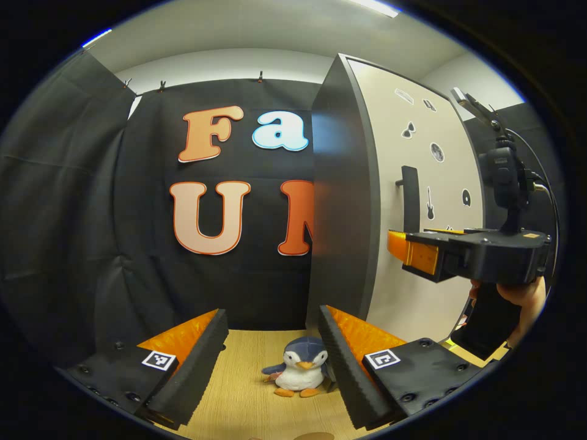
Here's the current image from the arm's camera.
Using depth, how far is the spot at <213, 283> from the spot at <343, 326> in centimetres? Answer: Around 67.2 centimeters.
How far off is the spot at <213, 283> from whoever took this picture in centimetres? Answer: Around 65.9 centimeters.
What depth does the camera see the spot at <188, 166> at in centimetres? Answer: Around 66.1 centimeters.
How far does the camera sit from the spot at <278, 194> in centimetres? Answer: Around 69.8 centimeters.
The spot at <317, 356> and the spot at <343, 326>: which is further from the camera? Answer: The spot at <317, 356>.
Along the viewing direction, how far away is the spot at <309, 326> in centimetres? Answer: Around 52.3 centimeters.
